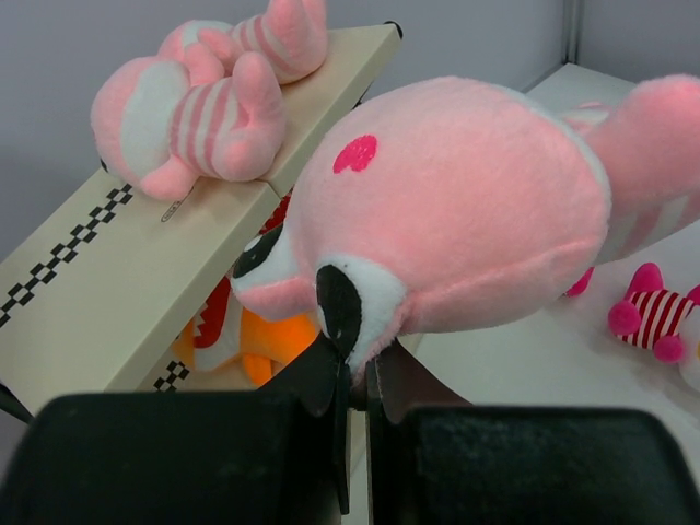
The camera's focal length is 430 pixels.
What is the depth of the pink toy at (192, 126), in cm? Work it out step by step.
Actual size ≈ 15.5 cm
Opposite edges: (93, 131), (286, 123)
Size in the image = sqrt((286 - 93)^2 + (131 - 123)^2) = 193 px
Distance = focal length * actual size / size in the image = 430 * 15.5 / 193 = 34.5 cm
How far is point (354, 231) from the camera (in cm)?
11.1
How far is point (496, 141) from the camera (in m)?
0.105
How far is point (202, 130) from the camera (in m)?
0.320
